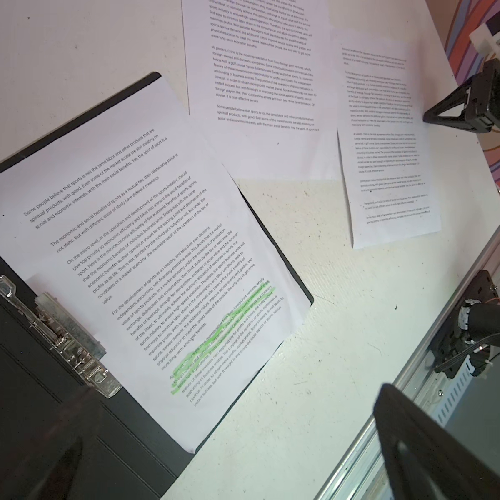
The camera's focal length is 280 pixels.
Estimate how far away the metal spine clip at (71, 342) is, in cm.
23.0
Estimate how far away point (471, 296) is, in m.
0.488
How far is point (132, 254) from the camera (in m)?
0.270
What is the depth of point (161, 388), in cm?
27.4
